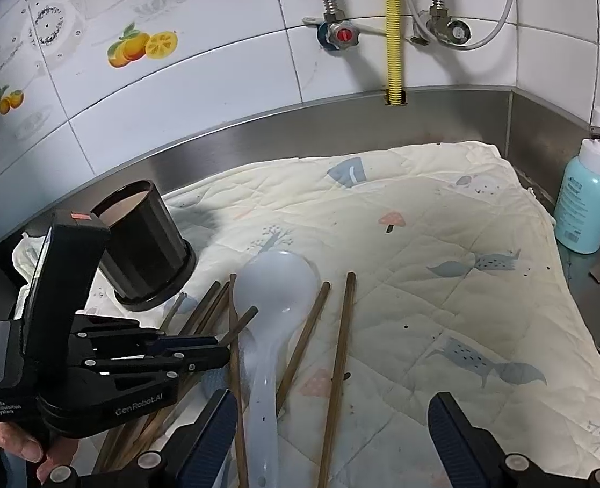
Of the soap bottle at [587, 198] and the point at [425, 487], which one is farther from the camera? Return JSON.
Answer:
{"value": "soap bottle at [587, 198]"}
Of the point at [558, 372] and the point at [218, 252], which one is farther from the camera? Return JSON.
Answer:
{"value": "point at [218, 252]"}
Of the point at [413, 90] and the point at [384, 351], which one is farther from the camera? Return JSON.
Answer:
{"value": "point at [413, 90]"}
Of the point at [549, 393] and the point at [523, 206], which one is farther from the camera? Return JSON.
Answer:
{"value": "point at [523, 206]"}
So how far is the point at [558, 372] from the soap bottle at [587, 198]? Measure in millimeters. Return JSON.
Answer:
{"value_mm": 181}
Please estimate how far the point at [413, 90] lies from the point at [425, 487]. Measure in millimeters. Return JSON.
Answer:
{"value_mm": 436}
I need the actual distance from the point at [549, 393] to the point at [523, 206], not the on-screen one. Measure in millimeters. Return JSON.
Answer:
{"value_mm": 198}
